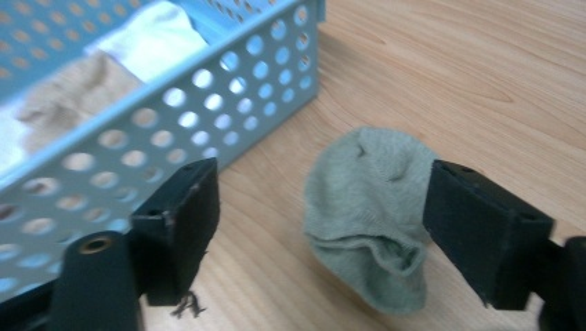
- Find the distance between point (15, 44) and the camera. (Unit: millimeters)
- roughly 234mm
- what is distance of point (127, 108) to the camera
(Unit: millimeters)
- roughly 112mm
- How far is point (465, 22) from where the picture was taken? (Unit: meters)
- roughly 0.237m
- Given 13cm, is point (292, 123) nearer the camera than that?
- no
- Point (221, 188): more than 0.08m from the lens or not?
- yes
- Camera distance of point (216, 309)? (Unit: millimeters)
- roughly 147mm
